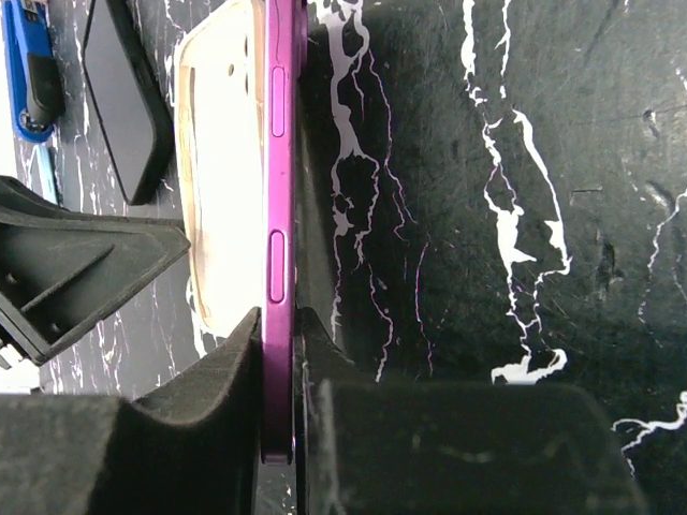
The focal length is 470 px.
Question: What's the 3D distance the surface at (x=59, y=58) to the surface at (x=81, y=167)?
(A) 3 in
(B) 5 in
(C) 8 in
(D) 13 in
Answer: B

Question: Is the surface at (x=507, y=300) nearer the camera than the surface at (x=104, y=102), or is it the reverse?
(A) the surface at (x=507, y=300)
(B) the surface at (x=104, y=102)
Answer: A

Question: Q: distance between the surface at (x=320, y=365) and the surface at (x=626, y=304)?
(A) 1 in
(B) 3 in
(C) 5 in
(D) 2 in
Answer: B

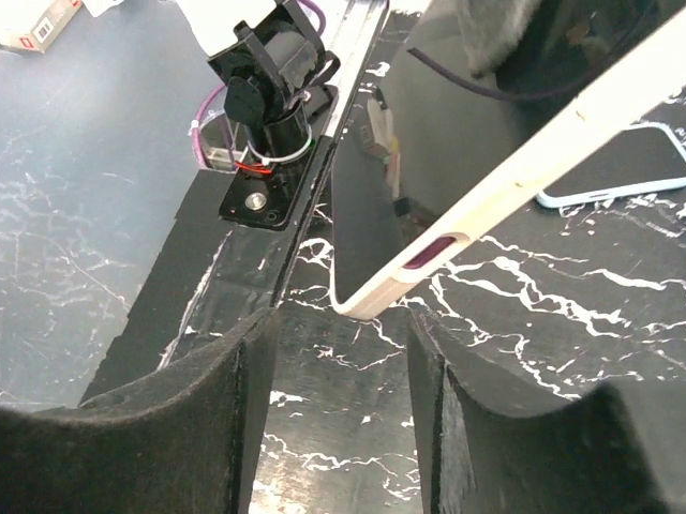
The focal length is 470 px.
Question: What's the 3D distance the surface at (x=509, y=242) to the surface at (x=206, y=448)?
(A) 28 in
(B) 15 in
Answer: B

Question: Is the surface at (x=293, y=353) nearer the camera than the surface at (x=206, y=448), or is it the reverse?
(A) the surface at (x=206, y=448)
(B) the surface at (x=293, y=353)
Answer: A

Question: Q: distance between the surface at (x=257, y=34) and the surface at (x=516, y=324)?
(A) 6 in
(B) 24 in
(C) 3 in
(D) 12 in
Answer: D

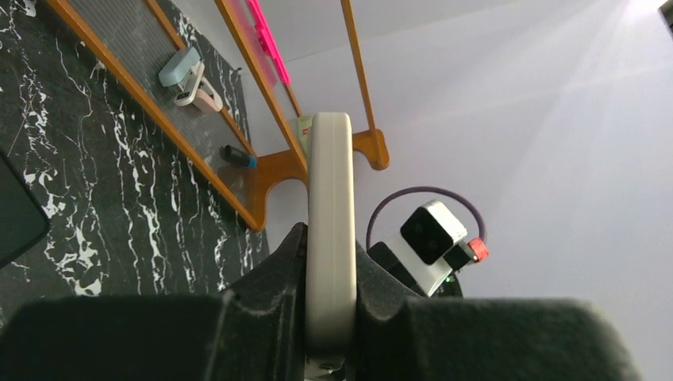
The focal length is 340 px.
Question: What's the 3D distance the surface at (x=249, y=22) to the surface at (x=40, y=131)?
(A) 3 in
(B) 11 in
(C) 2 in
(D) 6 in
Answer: B

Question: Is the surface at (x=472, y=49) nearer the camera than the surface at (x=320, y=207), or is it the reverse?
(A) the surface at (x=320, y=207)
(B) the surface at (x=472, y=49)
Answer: A

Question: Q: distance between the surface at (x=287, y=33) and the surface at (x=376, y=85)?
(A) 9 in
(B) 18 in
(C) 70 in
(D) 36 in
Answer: A

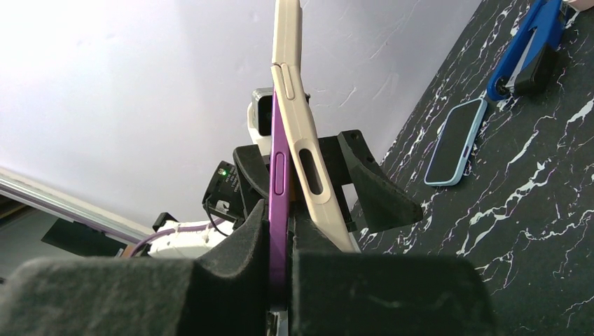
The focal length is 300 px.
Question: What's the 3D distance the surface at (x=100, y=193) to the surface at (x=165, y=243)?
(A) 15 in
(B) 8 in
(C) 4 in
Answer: A

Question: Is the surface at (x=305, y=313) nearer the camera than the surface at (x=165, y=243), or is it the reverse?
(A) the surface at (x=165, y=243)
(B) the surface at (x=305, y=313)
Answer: B

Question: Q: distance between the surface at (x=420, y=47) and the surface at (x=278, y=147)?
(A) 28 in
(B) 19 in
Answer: A

